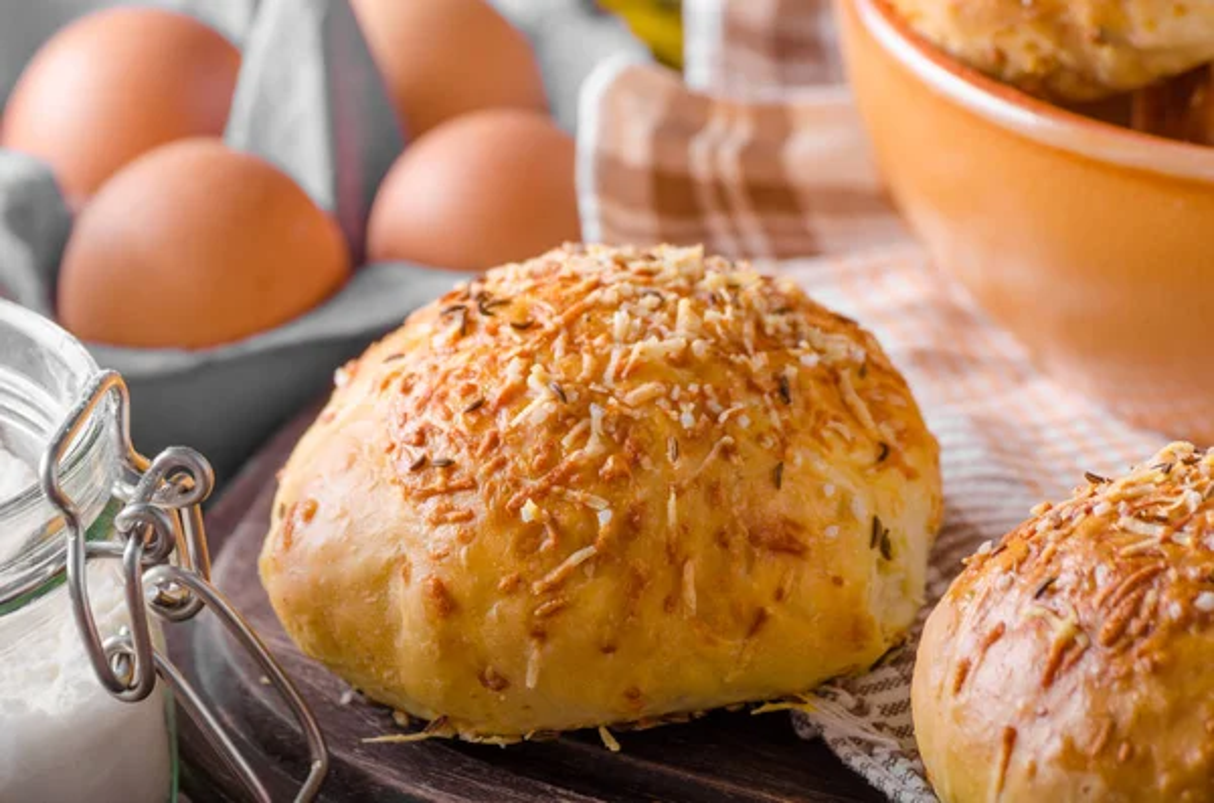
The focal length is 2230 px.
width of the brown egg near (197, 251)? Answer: Approximately 4.9 centimeters.
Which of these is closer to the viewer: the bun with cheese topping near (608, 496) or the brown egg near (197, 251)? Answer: The bun with cheese topping.
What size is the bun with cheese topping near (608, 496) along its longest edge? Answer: Approximately 8.7 centimeters.
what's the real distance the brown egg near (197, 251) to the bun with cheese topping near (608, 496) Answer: Approximately 13.2 centimeters.
